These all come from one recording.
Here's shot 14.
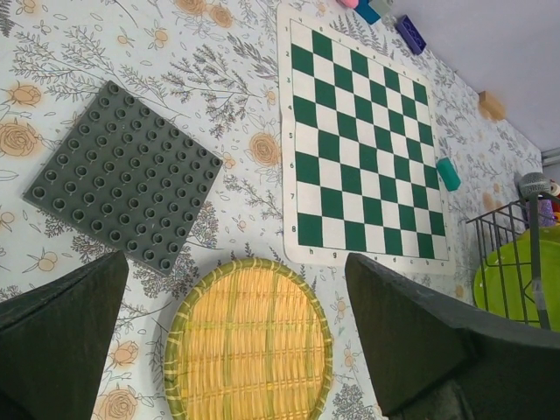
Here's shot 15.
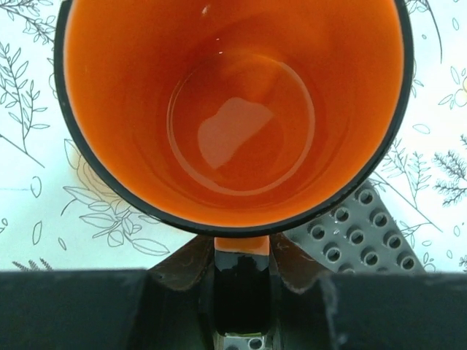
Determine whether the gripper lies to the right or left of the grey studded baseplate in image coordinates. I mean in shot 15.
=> Left.
